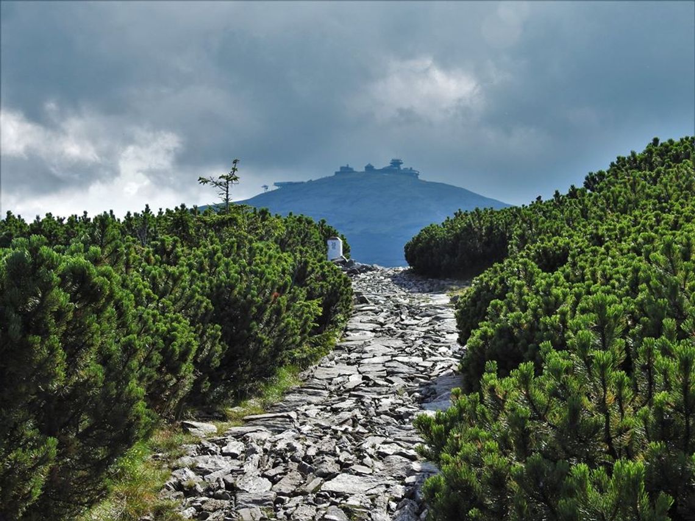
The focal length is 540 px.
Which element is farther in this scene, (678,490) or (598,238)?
(598,238)

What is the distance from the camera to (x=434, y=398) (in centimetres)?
918

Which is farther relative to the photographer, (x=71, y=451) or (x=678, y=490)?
(x=71, y=451)

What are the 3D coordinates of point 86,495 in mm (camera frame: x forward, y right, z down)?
(4844, -2343, 2110)

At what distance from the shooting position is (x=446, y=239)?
1101 inches

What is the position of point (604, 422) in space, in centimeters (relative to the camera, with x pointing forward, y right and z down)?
(334, 159, 101)

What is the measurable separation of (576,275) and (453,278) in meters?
19.1

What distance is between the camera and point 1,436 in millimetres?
4180

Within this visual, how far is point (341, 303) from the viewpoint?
48.3ft

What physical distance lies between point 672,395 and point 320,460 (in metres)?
4.42

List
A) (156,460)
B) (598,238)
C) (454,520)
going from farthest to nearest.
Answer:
(598,238) → (156,460) → (454,520)

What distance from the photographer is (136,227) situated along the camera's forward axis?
47.5 ft

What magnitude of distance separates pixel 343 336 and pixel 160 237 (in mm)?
6010

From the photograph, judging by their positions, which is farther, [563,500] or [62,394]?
[62,394]

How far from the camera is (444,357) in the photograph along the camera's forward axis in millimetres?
11984

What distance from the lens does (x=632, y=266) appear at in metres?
6.31

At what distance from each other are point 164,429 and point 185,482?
53.8 inches

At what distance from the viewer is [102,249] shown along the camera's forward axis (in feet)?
22.5

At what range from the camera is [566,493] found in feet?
9.57

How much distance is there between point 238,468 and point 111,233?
339 cm

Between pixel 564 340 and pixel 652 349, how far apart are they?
2905 millimetres

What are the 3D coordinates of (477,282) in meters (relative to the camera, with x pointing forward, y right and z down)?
(10.85, 2.61, 0.44)

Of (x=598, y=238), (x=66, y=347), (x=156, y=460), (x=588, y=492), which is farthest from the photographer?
(x=598, y=238)
